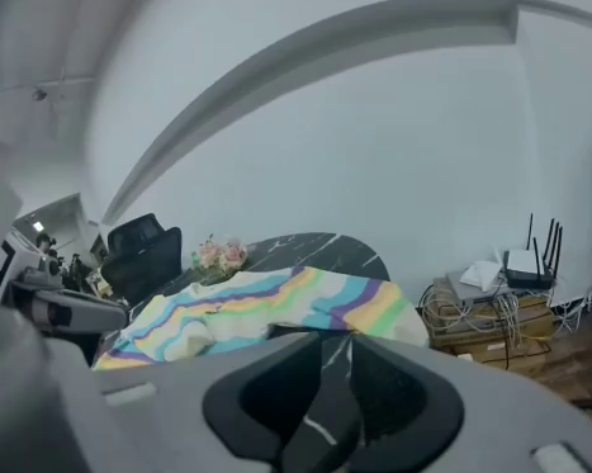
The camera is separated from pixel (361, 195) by 79 cm.
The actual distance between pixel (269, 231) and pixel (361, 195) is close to 56 cm.
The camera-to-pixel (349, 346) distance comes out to 20 cm.
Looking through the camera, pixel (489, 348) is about 45 cm away.
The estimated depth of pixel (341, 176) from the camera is 81 cm.
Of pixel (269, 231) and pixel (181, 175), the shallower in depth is pixel (269, 231).
